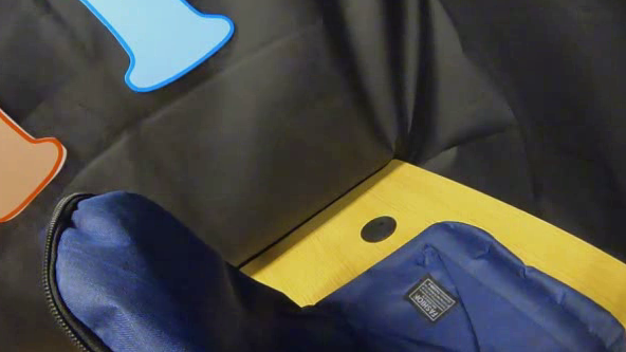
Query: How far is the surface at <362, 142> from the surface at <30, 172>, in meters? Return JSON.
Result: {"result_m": 0.463}
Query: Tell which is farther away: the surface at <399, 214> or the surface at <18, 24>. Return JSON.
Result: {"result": "surface at <399, 214>"}
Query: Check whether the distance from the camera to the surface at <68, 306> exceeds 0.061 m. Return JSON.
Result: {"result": true}
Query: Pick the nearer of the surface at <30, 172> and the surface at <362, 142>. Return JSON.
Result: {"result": "surface at <30, 172>"}
